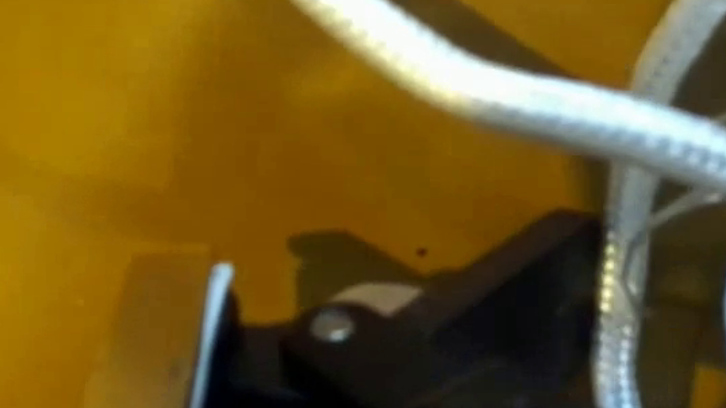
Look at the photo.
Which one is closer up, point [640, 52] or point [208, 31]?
Point [640, 52] is nearer.
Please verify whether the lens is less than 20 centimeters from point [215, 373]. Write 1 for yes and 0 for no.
1
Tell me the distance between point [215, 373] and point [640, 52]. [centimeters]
Close to 7.0 centimeters.
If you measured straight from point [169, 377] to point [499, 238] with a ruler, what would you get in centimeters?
approx 5.6 centimeters
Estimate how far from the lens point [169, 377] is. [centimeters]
Depth: 10.8 centimeters.
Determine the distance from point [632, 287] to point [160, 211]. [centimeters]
The distance is about 7.5 centimeters.
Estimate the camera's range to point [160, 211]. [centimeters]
Depth: 16.6 centimeters.
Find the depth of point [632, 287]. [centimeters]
Looks like 13.9 centimeters.
